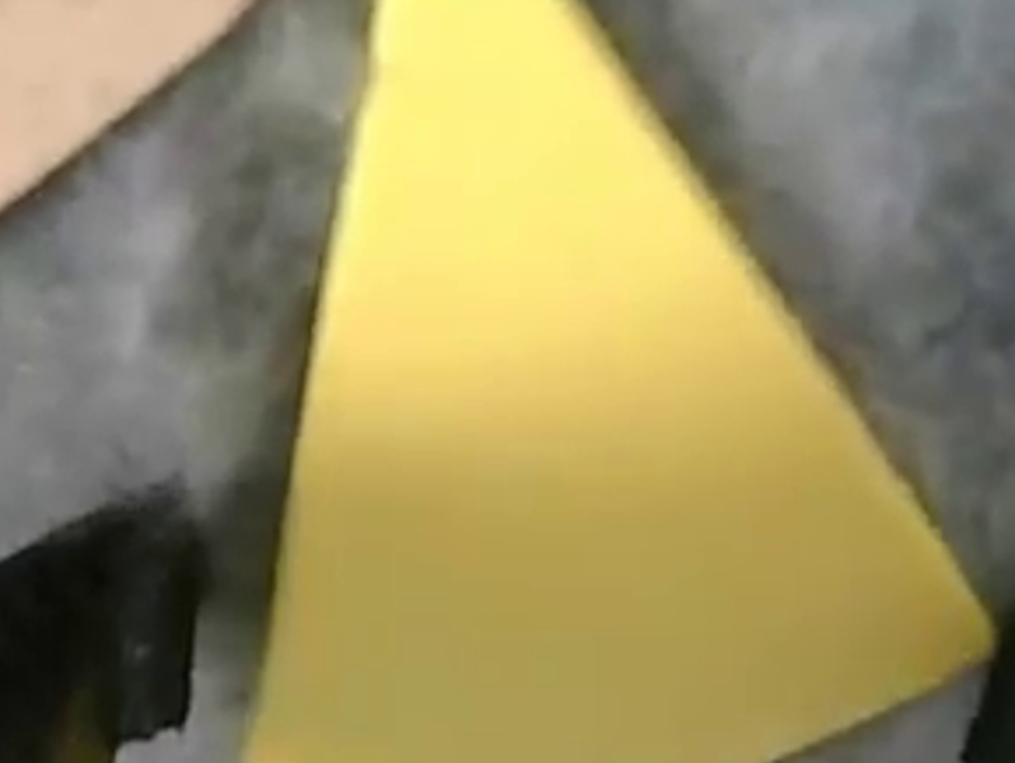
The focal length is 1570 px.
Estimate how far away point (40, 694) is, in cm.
9.7
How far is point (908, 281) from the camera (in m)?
0.101
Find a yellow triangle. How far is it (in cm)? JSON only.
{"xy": [607, 551], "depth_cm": 10.5}
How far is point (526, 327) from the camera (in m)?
0.097
